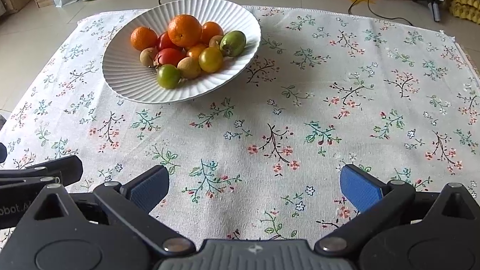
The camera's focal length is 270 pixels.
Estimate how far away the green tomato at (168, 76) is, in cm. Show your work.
Actual size ≈ 2.7 cm
Endpoints: (168, 64), (168, 88)
Apparent size = 88 - 64 = 24 px
Depth = focal length × actual size / apparent size = 270 × 2.7 / 24 = 30.4 cm
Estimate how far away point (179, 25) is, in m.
0.297
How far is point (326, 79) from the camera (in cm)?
32.8
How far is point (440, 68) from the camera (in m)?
0.336
